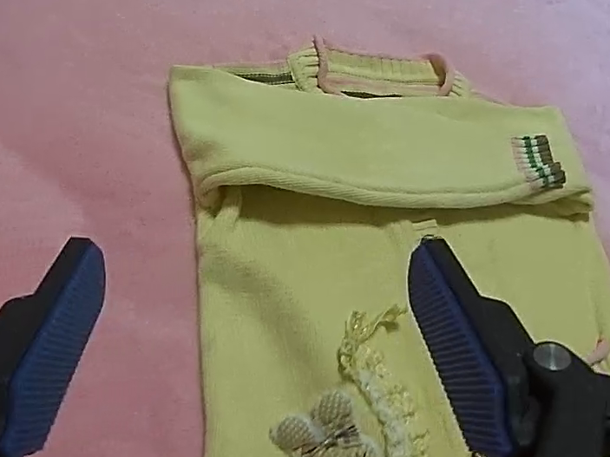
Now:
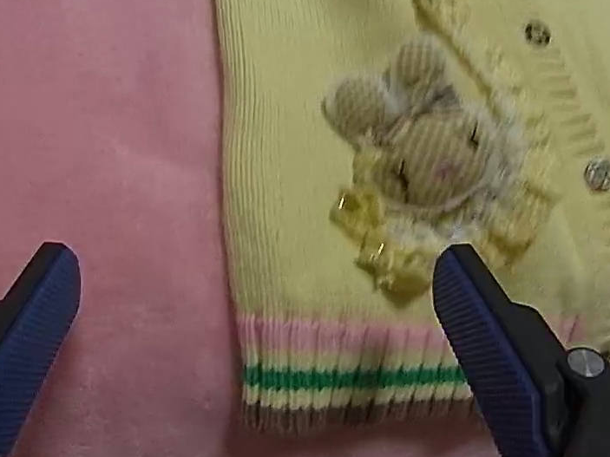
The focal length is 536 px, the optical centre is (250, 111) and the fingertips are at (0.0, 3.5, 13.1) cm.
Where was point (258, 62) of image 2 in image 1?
[226, 408]
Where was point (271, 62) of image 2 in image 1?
[235, 408]
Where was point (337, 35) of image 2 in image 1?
[284, 380]
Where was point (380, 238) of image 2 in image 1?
out of view
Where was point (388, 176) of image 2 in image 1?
out of view
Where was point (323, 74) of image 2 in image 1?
[271, 411]
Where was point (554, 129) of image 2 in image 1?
[432, 442]
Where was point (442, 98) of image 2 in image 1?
[345, 434]
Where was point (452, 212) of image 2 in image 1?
out of view
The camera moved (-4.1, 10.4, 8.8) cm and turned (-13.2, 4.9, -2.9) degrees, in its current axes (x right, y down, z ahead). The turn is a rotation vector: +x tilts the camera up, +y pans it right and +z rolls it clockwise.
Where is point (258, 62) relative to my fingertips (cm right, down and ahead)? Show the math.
Same point in image 1: (226, 408)
Lens distortion: too large to triangulate
Depth by eye ≈ 17.4 cm
Right of the camera = (x - centre x) · depth / focal length = (258 - 250) · 17.4 / 536 = 0.3 cm
Down from the camera = (y - centre y) · depth / focal length = (62 - 111) · 17.4 / 536 = -1.6 cm
From the fingertips = (right, down, depth) - fingertips = (0.3, -1.6, 17.4) - (0.0, 3.5, 13.1) = (0.3, -5.1, 4.3) cm
Between the fingers? no
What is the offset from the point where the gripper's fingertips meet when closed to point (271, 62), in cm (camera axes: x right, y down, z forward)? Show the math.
Same point in image 1: (235, 408)
Lens distortion: too large to triangulate
Depth by eye ≈ 17.4 cm
Right of the camera = (x - centre x) · depth / focal length = (271 - 250) · 17.4 / 536 = 0.7 cm
Down from the camera = (y - centre y) · depth / focal length = (62 - 111) · 17.4 / 536 = -1.6 cm
From the fingertips = (right, down, depth) - fingertips = (0.7, -1.6, 17.4) - (0.0, 3.5, 13.1) = (0.7, -5.1, 4.3) cm
Between the fingers? no
